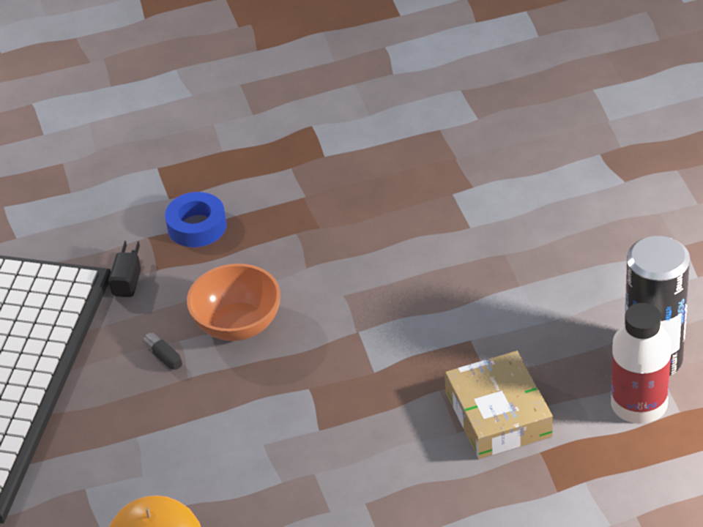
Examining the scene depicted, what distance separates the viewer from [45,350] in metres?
1.915

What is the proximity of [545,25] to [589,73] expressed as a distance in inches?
3.59

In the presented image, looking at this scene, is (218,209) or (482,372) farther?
(218,209)

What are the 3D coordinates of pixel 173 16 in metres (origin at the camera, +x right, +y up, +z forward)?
(-0.193, 0.268, 2.280)

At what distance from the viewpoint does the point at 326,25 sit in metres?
2.250

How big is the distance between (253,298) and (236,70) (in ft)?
1.127

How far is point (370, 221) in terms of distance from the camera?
2032 mm

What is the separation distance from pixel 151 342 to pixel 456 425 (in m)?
0.294

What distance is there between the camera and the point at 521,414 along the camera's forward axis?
5.935ft

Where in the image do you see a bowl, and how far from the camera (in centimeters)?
[233, 301], 196.1 centimeters

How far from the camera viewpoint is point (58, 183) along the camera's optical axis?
6.892ft

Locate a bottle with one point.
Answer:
[641,366]

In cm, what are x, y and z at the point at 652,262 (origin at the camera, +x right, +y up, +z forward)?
(25.4, 0.1, 178.0)

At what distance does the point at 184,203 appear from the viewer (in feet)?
6.693

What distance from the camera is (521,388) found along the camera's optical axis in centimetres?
183.0

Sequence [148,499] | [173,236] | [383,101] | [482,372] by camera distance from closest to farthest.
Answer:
[148,499] < [482,372] < [173,236] < [383,101]

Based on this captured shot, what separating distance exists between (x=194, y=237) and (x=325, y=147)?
0.183m

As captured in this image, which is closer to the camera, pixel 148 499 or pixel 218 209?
pixel 148 499

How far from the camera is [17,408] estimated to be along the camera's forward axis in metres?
1.872
